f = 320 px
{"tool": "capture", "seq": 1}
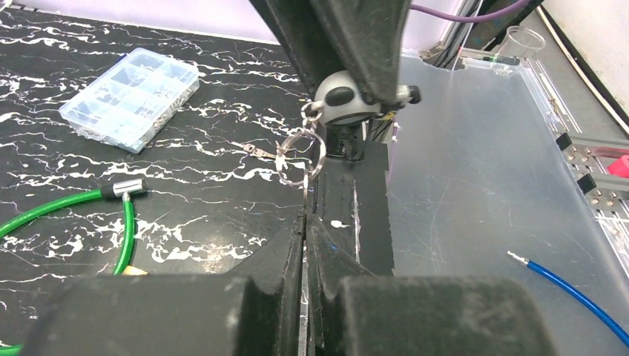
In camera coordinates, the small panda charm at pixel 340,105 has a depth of 123 mm.
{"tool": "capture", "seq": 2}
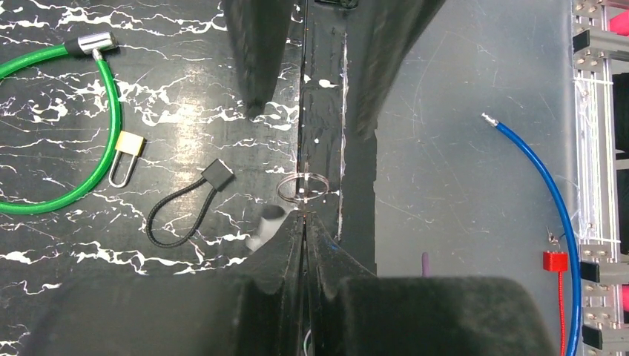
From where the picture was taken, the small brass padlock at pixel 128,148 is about 418 mm away.
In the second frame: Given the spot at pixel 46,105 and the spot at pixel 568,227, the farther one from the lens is the spot at pixel 568,227.
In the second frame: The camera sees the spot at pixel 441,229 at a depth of 508 mm.
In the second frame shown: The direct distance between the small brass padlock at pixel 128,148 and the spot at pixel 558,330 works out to 733 mm.
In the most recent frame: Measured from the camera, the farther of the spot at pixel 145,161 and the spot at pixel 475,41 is the spot at pixel 475,41.
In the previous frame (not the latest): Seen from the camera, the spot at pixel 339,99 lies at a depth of 121 mm.
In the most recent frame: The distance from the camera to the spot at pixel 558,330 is 537 mm.
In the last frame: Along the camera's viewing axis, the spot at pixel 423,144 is 513 mm out.
